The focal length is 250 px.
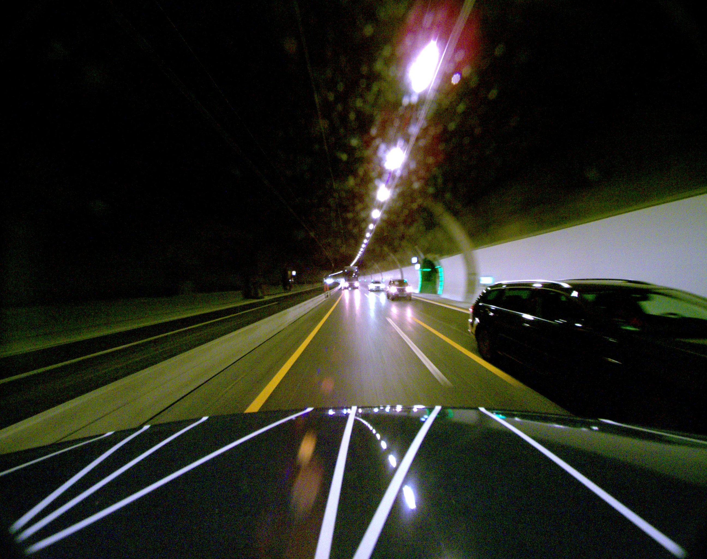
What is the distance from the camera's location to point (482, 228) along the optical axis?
11.9 m

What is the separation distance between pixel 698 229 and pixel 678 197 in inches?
28.1

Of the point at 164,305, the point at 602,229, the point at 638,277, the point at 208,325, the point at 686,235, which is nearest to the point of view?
the point at 686,235

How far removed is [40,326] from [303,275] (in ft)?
138

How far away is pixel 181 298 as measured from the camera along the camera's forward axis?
14039 millimetres

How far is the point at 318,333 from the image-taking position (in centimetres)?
787

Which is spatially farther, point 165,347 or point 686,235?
point 165,347

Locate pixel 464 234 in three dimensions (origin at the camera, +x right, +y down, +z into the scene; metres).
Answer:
(6.07, -2.64, 13.70)

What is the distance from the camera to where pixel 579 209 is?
23.2 feet

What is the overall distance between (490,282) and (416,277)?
14.6 meters

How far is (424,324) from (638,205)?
620 cm

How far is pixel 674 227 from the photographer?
5.23 m

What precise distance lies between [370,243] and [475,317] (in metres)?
33.5

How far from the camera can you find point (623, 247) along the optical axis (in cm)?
627

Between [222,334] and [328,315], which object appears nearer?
[222,334]

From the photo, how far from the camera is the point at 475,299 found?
207 inches

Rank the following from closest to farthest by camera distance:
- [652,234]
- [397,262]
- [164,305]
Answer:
[652,234], [164,305], [397,262]

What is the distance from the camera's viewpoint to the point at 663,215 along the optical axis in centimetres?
533

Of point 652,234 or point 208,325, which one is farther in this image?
point 208,325

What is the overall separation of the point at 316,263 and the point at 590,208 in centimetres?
5335

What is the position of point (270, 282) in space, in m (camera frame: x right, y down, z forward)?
(-9.97, -0.01, 29.17)

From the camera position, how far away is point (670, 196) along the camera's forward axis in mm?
5118

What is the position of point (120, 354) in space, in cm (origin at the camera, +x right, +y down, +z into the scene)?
(-577, 178, 610)
